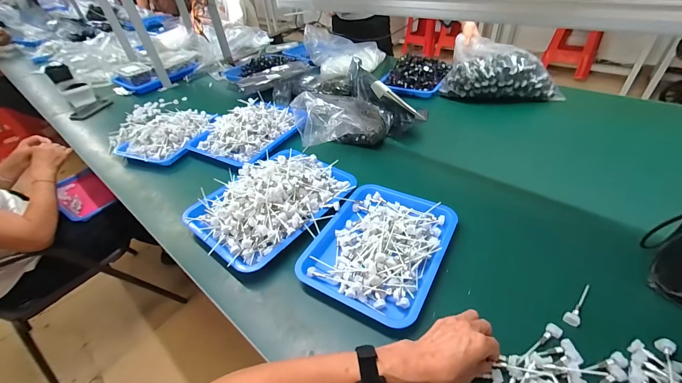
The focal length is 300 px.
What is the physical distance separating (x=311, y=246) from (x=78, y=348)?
4.792 ft

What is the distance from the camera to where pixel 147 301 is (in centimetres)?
139.1

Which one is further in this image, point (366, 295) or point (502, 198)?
point (502, 198)

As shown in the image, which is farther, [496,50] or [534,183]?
[534,183]

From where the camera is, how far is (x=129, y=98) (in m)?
1.374

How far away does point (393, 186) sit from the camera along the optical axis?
2.729 ft

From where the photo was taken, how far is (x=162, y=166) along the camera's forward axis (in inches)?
37.19

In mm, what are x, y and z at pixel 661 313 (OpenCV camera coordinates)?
(487, 186, 457)

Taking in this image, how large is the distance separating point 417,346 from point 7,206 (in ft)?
4.173

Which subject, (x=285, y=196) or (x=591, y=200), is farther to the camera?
(x=591, y=200)

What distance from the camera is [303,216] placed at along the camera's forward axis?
2.086 feet

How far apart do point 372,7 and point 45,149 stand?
1.440 meters

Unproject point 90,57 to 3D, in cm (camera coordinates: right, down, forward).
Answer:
(-142.3, -75.9, 170.8)

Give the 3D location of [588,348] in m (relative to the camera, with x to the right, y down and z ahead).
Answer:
(0.348, 0.221, 0.423)

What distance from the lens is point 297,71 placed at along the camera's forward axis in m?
1.229

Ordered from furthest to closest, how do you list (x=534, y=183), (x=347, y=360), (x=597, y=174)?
(x=534, y=183) > (x=597, y=174) > (x=347, y=360)

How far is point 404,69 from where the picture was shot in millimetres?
1154

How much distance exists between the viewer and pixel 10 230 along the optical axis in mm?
878

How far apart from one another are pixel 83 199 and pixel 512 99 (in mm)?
1658

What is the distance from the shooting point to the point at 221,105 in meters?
1.277

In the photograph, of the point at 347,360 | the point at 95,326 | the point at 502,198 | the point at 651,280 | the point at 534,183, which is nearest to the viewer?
the point at 347,360

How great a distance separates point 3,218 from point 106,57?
4.541ft

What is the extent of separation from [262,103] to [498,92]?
2.548 feet
